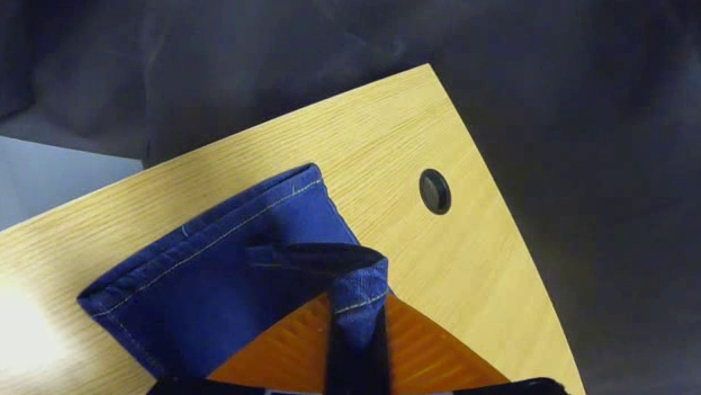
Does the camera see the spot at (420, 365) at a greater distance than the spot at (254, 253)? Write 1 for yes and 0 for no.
0
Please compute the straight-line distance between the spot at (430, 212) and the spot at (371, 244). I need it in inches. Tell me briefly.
They're about 4.2 inches apart.
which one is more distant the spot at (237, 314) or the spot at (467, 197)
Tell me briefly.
The farther one is the spot at (467, 197).
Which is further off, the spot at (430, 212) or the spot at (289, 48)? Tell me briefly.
The spot at (289, 48), I'd say.
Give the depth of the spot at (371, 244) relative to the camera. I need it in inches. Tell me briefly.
Estimated at 13.3 inches.
